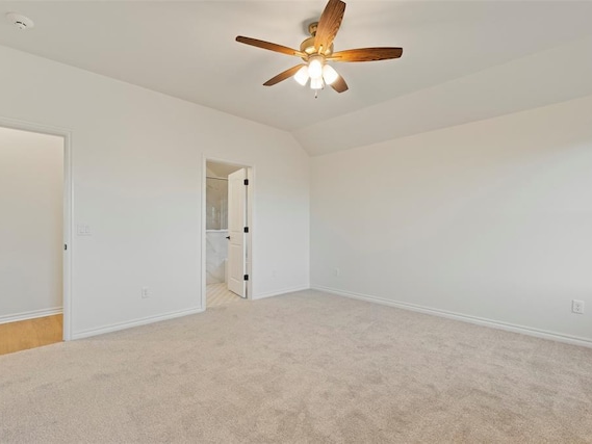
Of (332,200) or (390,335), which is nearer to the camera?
(390,335)

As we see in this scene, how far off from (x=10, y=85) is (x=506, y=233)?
518 centimetres

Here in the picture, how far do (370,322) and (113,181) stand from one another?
3326 mm

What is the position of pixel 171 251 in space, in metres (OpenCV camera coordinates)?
(-1.56, 0.36, 3.67)

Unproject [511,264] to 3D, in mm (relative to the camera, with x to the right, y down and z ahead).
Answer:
(2399, 477, 3416)

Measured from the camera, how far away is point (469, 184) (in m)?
3.70

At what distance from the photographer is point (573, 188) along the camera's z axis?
3.06m

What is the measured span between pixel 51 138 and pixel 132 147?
1385 millimetres

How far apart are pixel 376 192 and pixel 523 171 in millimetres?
1782

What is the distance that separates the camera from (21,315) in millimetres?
3520

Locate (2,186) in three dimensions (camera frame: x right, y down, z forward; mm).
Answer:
(-3452, -416, 3410)

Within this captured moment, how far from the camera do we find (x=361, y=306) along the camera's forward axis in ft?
14.1

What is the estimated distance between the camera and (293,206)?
5.20m

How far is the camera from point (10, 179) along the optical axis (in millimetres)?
3468

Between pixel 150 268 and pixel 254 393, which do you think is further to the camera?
pixel 150 268

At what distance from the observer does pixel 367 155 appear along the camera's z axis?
4.69 meters

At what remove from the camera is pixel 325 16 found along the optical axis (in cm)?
181

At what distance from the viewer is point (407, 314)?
3.95 meters

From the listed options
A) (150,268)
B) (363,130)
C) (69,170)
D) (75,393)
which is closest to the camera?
(75,393)

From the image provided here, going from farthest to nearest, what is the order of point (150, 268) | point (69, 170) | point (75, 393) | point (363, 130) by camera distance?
point (363, 130), point (150, 268), point (69, 170), point (75, 393)

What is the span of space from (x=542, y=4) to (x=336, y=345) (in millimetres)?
3092

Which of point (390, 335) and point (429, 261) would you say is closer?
point (390, 335)

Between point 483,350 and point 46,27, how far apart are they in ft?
15.3
